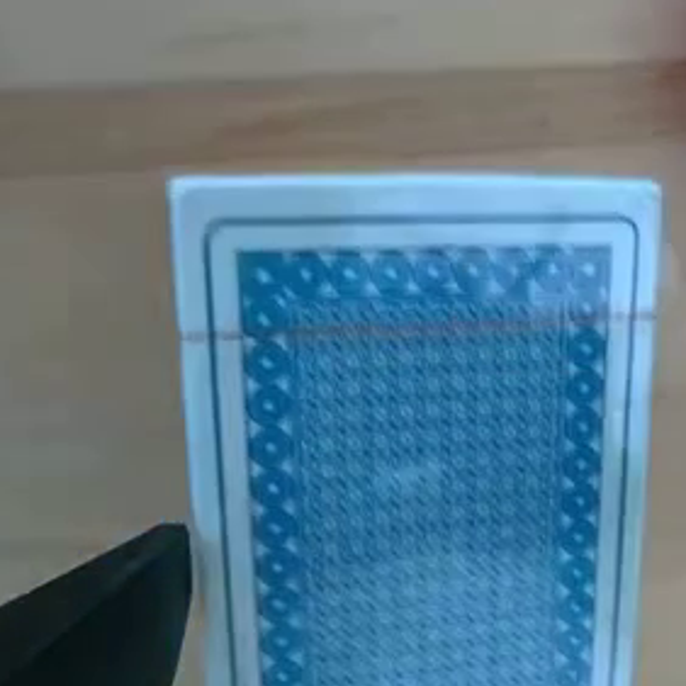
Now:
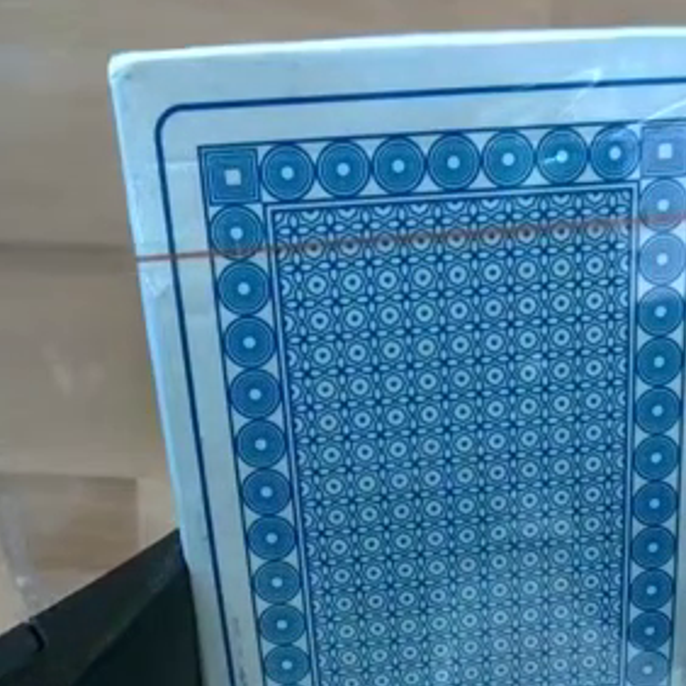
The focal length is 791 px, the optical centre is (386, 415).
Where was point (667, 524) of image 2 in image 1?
moved
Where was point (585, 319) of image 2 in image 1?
moved
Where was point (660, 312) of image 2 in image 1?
moved
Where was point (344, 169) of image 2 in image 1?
moved
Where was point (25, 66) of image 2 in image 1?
out of view
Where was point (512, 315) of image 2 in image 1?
moved
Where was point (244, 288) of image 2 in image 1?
moved
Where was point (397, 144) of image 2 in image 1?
moved
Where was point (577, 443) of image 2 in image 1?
moved
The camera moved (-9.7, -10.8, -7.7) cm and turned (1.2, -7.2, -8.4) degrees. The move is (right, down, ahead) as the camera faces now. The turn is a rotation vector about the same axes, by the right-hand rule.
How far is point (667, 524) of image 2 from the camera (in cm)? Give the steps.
Match in image 1: it moved, so can't triangulate
Estimated depth ≈ 8.9 cm
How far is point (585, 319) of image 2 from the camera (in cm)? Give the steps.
Match in image 1: it moved, so can't triangulate
Estimated depth ≈ 8.1 cm
